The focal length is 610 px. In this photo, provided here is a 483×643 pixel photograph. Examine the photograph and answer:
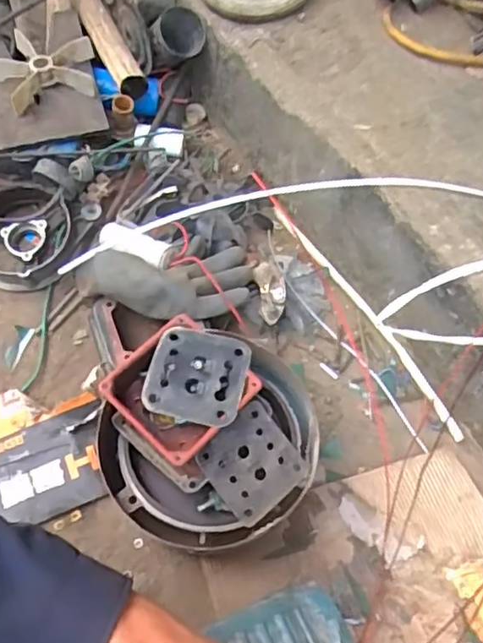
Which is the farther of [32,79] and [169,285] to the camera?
[32,79]

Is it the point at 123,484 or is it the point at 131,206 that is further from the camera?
the point at 131,206

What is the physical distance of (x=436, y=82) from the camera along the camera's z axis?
0.679 m

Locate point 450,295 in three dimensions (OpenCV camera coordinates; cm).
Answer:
(19.4, -2.4, 57.9)

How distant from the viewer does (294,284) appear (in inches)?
28.63

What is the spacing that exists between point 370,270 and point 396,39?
0.272 meters

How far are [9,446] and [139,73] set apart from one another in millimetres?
499

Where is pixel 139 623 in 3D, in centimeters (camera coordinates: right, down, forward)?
(-5.3, 15.7, 31.5)

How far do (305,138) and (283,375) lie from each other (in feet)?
0.896

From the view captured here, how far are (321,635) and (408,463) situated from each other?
0.806ft

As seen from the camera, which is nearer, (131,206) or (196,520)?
(196,520)

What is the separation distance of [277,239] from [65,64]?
354 mm

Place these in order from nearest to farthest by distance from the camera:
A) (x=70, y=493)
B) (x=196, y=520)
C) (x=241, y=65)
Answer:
(x=196, y=520) → (x=70, y=493) → (x=241, y=65)

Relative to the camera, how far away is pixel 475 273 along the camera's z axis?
55.2 cm

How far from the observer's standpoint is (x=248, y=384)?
540 mm

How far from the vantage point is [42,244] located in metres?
0.751

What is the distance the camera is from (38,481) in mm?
610

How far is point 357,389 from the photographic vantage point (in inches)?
26.75

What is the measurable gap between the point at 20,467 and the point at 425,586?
406 mm

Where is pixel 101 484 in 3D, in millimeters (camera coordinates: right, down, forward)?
(-141, 163, 607)

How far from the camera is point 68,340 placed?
27.30 inches

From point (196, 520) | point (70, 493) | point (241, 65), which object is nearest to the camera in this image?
point (196, 520)

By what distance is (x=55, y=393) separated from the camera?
26.15 inches
